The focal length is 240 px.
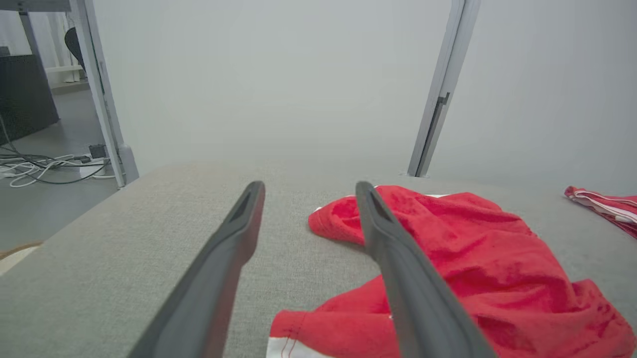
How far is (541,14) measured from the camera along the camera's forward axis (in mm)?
584

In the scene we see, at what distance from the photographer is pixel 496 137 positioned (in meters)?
0.738

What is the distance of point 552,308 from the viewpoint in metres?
0.185

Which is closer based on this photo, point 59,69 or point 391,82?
point 391,82

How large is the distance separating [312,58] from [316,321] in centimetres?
66.7

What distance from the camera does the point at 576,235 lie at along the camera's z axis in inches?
13.40

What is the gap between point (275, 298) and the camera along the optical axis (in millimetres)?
227

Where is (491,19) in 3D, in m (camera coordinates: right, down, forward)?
(0.448, -0.391, 0.603)

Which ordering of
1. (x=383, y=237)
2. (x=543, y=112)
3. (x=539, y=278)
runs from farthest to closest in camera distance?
(x=543, y=112) > (x=539, y=278) > (x=383, y=237)

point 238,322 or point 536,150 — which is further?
point 536,150

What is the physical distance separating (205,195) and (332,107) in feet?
1.585

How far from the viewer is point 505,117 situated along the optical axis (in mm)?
709

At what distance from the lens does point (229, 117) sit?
2.586ft

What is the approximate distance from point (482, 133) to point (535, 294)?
67.3 centimetres

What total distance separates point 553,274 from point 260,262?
0.267 meters

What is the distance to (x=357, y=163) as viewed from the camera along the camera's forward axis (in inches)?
31.73

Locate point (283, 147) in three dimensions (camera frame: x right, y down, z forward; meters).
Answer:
(-0.113, -0.080, 0.816)

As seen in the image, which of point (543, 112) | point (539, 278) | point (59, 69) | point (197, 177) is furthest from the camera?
point (59, 69)

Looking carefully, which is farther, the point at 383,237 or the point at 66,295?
the point at 66,295

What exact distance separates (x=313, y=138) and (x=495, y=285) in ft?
2.107

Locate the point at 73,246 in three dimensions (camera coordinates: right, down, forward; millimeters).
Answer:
(-284, 88, 271)

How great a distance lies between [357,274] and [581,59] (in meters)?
0.869

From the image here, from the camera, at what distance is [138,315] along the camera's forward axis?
202 millimetres
